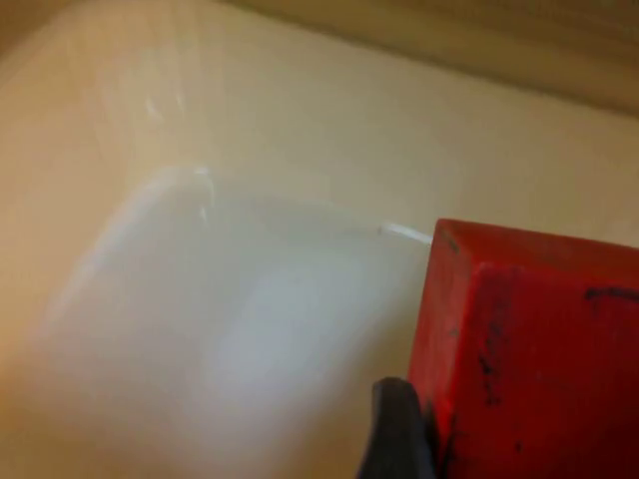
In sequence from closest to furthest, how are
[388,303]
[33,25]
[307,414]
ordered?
[33,25], [307,414], [388,303]

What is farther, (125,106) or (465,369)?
(125,106)

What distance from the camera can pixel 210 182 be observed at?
370 mm

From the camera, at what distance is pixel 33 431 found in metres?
0.282

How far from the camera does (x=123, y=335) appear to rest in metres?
0.313

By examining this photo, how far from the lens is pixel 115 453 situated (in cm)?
28.0

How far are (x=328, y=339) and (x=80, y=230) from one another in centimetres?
14.5

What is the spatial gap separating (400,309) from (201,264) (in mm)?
114

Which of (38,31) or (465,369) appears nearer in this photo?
(465,369)

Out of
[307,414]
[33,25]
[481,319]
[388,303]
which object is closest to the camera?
[481,319]

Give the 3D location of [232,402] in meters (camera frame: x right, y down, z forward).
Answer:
(-0.042, 0.071, 0.298)

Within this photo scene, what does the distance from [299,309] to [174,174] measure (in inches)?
4.58

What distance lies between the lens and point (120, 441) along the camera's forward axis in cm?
28.3

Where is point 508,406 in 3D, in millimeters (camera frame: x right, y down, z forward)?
(30, 24, 97)

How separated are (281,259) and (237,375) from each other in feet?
0.242

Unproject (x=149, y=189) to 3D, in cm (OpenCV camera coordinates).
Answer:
(-10.1, -4.0, 36.3)

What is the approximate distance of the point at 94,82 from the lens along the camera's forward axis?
29.6 centimetres

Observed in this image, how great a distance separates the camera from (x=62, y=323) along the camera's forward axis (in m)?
0.315

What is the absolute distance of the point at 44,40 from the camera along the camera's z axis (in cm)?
26.5

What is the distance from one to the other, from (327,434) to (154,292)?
0.119 meters

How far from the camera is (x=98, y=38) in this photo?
28.5 cm

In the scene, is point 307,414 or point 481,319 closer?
point 481,319
